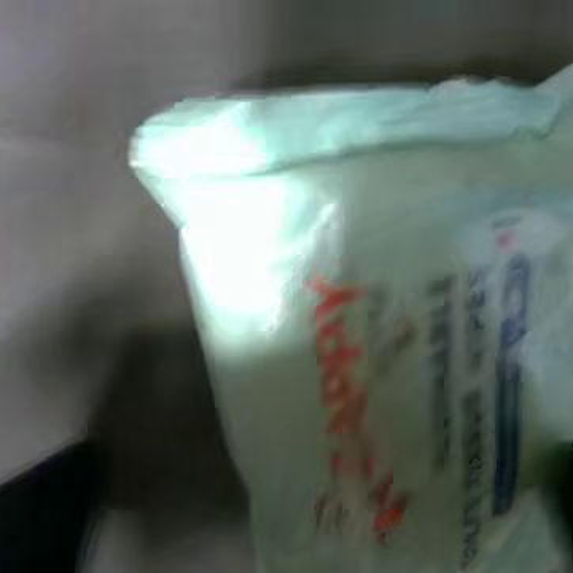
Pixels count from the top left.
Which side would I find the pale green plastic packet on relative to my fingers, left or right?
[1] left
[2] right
2
